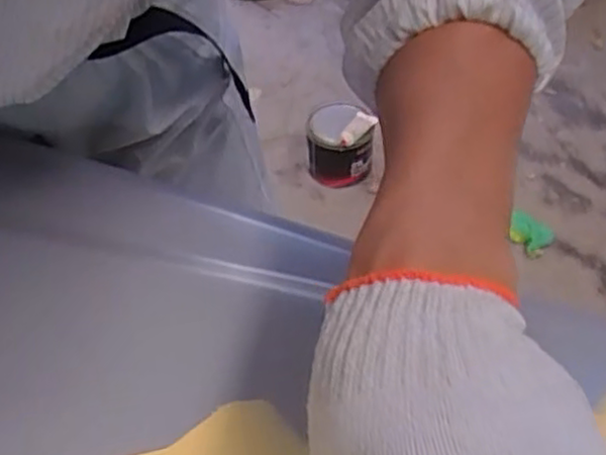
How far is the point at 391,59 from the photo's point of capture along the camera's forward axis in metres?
0.326

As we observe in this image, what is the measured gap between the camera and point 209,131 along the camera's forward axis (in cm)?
64.7

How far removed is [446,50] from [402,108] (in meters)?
0.033

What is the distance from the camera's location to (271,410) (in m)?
0.329

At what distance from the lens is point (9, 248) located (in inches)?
17.91

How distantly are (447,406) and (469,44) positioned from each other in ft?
0.540

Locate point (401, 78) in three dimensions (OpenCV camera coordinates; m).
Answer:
(0.043, -0.065, 0.314)

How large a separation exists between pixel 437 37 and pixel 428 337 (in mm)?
147

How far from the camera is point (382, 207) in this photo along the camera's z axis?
26.5 cm

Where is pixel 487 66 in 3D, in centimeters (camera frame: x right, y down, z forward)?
(7.7, -6.7, 30.3)

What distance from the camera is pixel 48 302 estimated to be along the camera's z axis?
0.416 meters

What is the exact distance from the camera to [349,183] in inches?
64.71

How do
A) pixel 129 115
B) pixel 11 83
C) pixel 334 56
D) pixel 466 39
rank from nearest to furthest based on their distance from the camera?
1. pixel 466 39
2. pixel 11 83
3. pixel 129 115
4. pixel 334 56

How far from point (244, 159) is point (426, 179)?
1.572ft

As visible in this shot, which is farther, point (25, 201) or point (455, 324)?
point (25, 201)

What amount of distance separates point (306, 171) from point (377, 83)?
135.4 cm

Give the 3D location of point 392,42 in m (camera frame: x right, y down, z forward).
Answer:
(0.040, -0.083, 0.324)

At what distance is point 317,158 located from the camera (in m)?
1.654

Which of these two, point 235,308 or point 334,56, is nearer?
point 235,308

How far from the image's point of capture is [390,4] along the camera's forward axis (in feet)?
1.057

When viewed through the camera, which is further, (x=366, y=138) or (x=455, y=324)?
(x=366, y=138)

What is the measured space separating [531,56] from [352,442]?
196mm

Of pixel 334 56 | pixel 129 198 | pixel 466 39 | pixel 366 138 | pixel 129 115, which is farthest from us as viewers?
pixel 334 56
